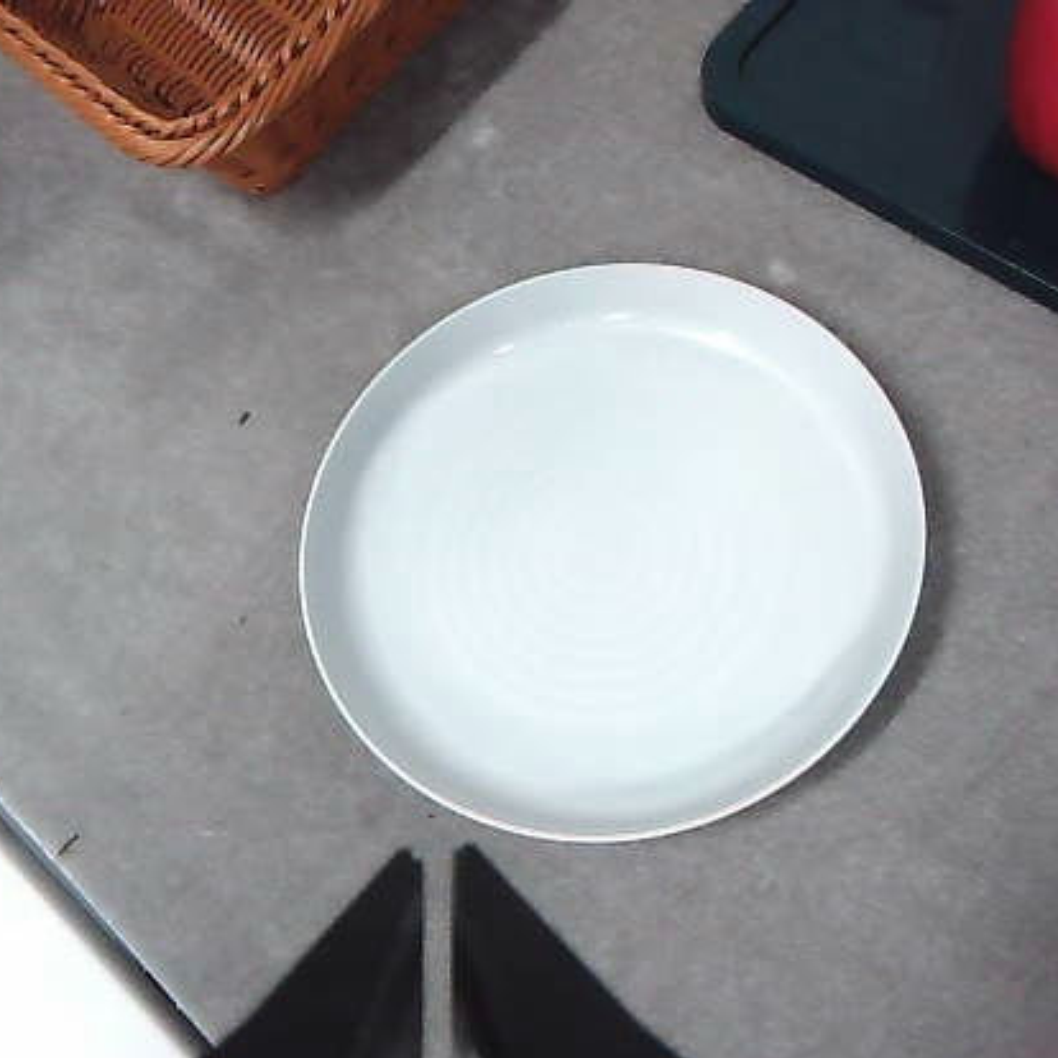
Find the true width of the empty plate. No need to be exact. 7 in.
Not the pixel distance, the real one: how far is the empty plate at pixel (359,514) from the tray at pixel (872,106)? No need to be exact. 9 in.
